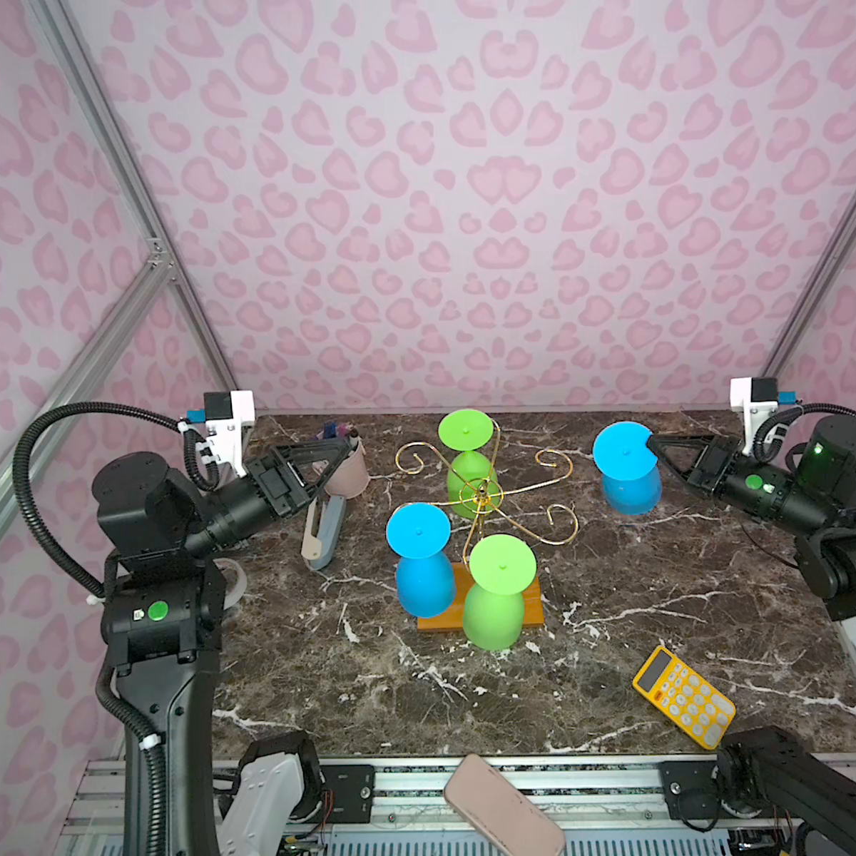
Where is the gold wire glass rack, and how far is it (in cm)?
(486, 494), 68.7 cm
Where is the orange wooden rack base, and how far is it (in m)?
(533, 603), 0.918 m
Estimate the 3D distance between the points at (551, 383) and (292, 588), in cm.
69.1
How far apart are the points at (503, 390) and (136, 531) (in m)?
0.898
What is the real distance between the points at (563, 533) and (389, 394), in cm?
51.4
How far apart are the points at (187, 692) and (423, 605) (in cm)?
36.2
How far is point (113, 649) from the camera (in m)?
0.416
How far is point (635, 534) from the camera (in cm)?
102.2
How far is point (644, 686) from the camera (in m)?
0.829
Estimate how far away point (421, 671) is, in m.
0.861
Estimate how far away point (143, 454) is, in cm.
44.7
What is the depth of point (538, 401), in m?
1.239
